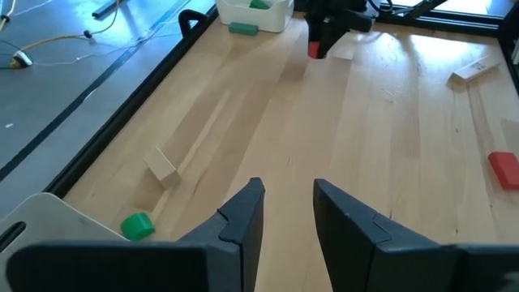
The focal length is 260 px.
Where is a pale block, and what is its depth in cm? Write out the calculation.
Location: (159, 165)
Edge pixels: (150, 152), (175, 184)
Apparent size = sqrt((175 - 150)^2 + (184 - 152)^2) = 41 px
Actual size ≈ 6.6 cm
Distance = focal length * actual size / apparent size = 260 * 6.6 / 41 = 41.9 cm
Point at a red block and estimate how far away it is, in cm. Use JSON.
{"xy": [503, 159], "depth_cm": 41.7}
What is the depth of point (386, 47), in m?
0.641
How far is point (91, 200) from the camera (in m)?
0.399
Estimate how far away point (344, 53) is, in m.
0.630
